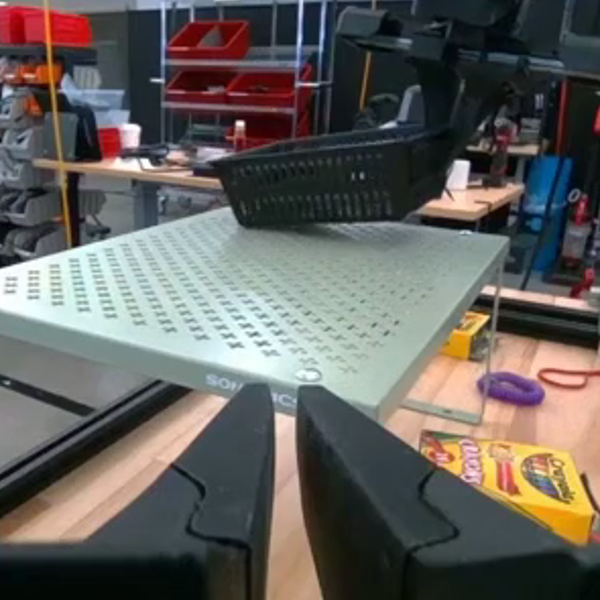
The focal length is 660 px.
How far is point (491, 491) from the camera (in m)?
0.39
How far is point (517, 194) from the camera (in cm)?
228.9
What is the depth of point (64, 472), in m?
0.45
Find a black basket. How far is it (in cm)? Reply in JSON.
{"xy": [358, 175], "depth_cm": 43.7}
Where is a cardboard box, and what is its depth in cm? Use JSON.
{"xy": [527, 474], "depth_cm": 41.1}
